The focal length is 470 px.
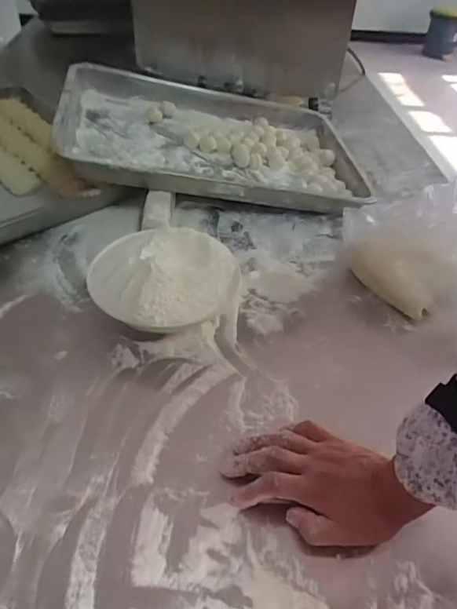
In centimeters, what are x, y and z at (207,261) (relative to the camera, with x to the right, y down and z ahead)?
(-2.5, -5.1, 56.3)

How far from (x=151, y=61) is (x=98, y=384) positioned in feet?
2.247

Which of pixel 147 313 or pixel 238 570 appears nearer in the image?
pixel 238 570

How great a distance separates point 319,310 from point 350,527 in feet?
0.949

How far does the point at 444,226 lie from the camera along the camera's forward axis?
588 millimetres

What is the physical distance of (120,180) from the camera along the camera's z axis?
0.667 meters

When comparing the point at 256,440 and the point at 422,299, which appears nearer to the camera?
the point at 256,440

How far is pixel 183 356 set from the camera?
0.533 m

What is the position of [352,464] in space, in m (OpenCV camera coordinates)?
(0.108, 0.140, 0.409)

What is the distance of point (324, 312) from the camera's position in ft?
1.994

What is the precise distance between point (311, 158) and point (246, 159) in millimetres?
128

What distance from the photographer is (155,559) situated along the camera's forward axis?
0.374m

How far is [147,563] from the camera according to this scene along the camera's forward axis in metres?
0.371

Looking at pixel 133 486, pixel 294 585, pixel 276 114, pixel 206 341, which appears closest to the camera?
pixel 294 585

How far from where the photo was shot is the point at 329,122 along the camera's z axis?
101.5cm

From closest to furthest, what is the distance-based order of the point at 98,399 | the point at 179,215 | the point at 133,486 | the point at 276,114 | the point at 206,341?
the point at 133,486 → the point at 98,399 → the point at 206,341 → the point at 179,215 → the point at 276,114

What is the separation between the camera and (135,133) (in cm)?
80.8

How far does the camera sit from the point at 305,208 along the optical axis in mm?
755

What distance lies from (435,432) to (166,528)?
229 millimetres

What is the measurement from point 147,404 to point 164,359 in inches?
2.39

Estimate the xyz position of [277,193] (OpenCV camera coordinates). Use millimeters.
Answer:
(73, -166, 701)

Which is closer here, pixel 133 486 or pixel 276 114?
pixel 133 486

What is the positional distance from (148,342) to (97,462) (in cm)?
15.1
